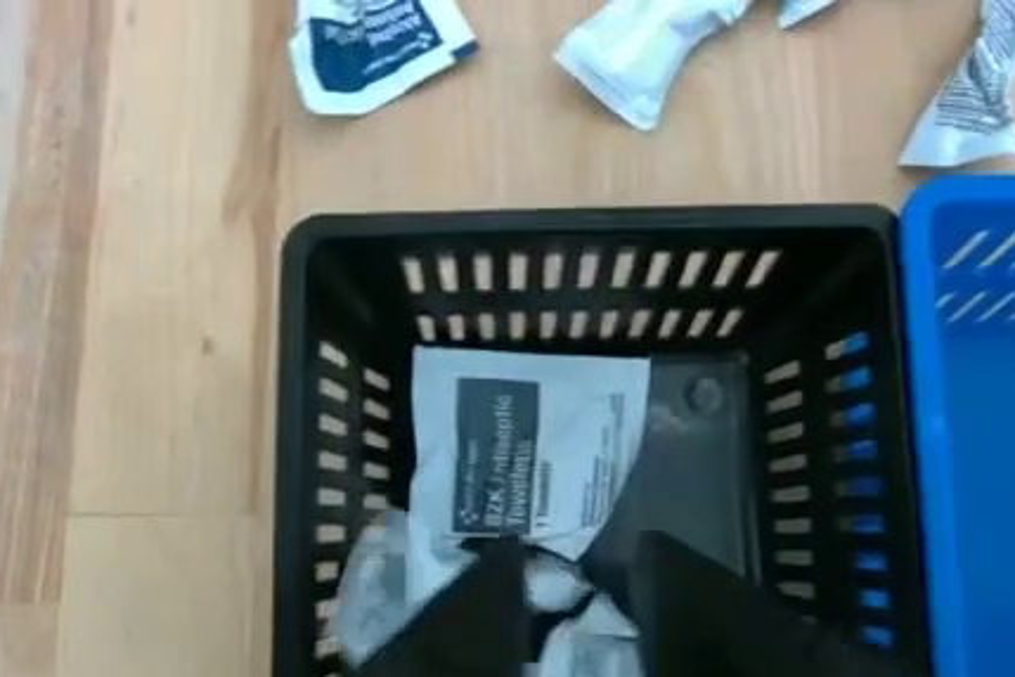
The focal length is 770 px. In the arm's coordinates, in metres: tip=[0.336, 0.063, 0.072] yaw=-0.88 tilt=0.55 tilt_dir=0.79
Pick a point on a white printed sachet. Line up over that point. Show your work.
White printed sachet: pixel (509, 455)
Going straight down, the gripper lands at: (566, 567)
Gap right in the image ≈ -0.013 m
Gap up in the image ≈ 0.025 m
Image right, in the arm's axes = (cos(yaw), sin(yaw)) = (cos(-0.88), sin(-0.88)) = (0.637, -0.771)
Image up, in the arm's axes = (-sin(yaw), cos(yaw)) = (0.771, 0.637)
Move = gap right × image right + gap up × image up = -0.013 × (0.637, -0.771) + 0.025 × (0.771, 0.637) = (0.011, 0.026) m
Goal = tip + move = (0.336, 0.063) + (0.011, 0.026) = (0.347, 0.089) m
Distance to move = √(0.011² + 0.026²) = 0.028 m
Lined up before the move (within 0.02 m)? 0.028 ≥ 0.02, so no
